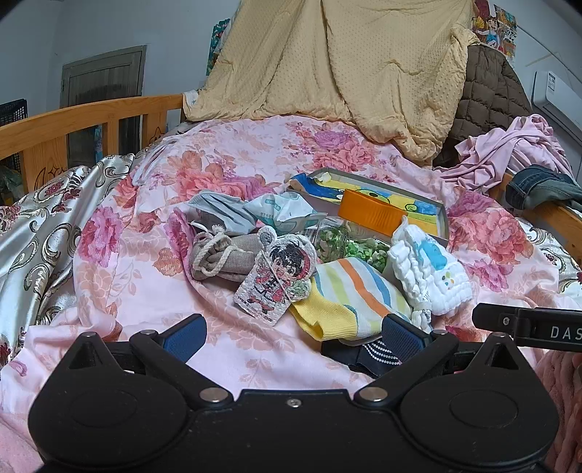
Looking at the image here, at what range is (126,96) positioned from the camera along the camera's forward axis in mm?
1339

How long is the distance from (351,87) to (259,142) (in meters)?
0.53

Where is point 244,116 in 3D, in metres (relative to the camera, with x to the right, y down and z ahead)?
(-0.191, -0.514, 0.940)

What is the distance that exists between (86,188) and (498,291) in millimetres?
696

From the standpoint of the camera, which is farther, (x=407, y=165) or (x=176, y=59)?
(x=176, y=59)

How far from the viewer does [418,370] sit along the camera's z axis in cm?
6.9

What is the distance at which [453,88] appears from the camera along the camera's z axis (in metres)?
0.79

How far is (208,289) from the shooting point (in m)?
0.29

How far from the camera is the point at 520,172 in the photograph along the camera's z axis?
0.51m

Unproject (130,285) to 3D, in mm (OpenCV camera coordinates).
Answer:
(-190, 40, 273)

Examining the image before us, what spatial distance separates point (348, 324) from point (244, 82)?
1216 mm

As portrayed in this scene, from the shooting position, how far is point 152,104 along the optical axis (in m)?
0.65

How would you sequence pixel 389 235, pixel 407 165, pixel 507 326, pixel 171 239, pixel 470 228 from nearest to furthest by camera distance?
pixel 507 326
pixel 171 239
pixel 389 235
pixel 470 228
pixel 407 165

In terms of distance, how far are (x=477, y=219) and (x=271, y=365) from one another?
1.786ft

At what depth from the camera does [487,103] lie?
2.455ft

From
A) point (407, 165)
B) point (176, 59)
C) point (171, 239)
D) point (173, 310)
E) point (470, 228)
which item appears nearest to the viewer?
point (173, 310)

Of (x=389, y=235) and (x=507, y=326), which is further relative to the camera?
(x=389, y=235)

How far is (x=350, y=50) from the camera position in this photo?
3.292 feet

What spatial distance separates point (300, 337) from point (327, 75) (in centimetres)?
116.2

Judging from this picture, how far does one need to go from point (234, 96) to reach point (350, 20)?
0.72 m

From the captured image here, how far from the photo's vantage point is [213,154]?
56.3cm

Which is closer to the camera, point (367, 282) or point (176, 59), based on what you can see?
point (367, 282)

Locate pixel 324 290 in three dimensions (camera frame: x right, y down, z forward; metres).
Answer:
(0.031, 0.042, 0.287)
